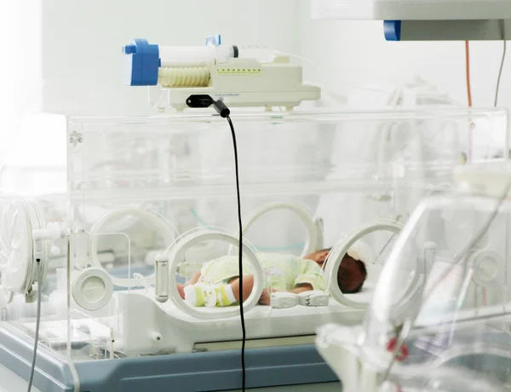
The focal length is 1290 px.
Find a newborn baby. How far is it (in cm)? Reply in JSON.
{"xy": [276, 278], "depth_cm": 241.5}
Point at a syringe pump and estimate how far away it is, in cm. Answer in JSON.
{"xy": [216, 75], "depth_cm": 243.2}
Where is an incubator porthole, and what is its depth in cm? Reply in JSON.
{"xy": [213, 311], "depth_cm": 233.3}
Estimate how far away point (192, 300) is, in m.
2.34
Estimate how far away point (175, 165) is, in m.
2.41
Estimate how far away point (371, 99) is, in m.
2.96
